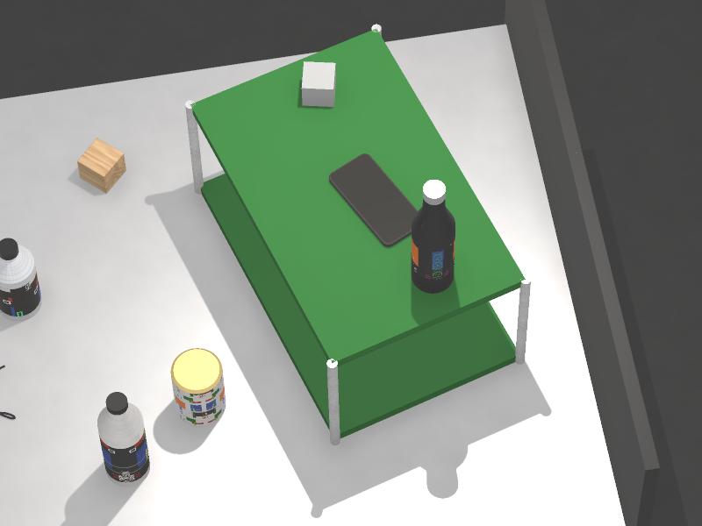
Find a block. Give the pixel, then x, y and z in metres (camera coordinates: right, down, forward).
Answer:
(318, 84), at (-0.046, -0.257, 4.386)

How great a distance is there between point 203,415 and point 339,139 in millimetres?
443

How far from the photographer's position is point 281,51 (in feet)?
18.740

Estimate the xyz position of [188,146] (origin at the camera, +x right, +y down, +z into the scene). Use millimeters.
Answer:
(-249, -178, 4672)

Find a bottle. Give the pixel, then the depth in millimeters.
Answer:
(123, 441), 4260 millimeters

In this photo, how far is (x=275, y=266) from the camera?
4.544 metres

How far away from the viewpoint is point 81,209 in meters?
4.618

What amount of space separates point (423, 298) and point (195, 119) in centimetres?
46.1

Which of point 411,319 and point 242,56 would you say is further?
point 242,56

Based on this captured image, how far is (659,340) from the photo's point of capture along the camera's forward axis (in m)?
5.393

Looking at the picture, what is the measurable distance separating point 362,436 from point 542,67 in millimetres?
599

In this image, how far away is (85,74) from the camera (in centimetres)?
569.1

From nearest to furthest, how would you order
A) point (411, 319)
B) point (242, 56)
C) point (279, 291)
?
point (411, 319), point (279, 291), point (242, 56)

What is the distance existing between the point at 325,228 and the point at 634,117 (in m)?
1.442

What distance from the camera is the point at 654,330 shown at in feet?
17.729

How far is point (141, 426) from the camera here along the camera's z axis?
14.011ft

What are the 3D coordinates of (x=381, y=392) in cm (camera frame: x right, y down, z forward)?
(4.4, 18.8, 443.6)

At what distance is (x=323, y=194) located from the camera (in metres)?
4.347
